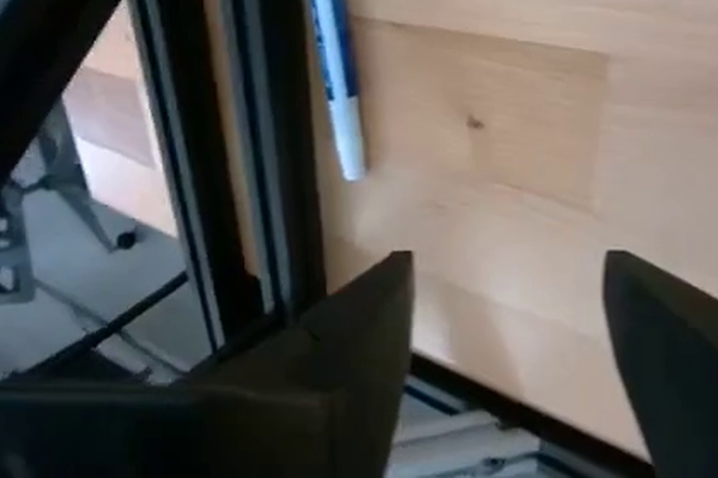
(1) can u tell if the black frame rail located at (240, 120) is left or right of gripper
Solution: left
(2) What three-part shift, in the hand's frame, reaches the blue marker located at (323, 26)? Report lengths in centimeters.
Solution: left 4.9; up 4.0; forward 9.1
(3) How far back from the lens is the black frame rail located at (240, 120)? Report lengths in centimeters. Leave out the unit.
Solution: 20.6
